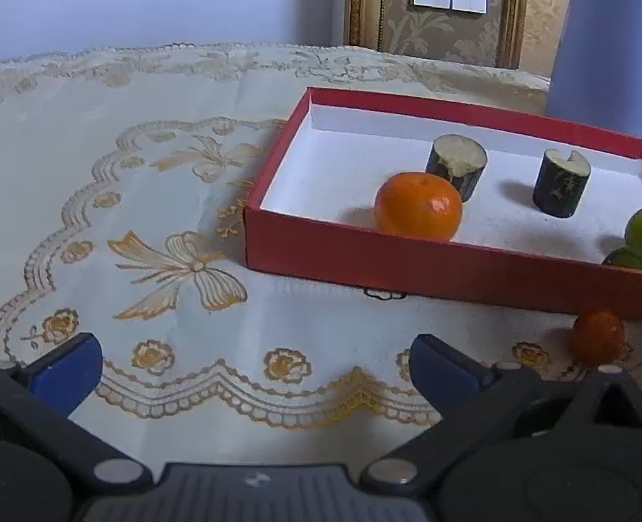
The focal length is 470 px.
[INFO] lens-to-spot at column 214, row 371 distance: 17.0 centimetres.
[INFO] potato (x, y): Can't see any potato.
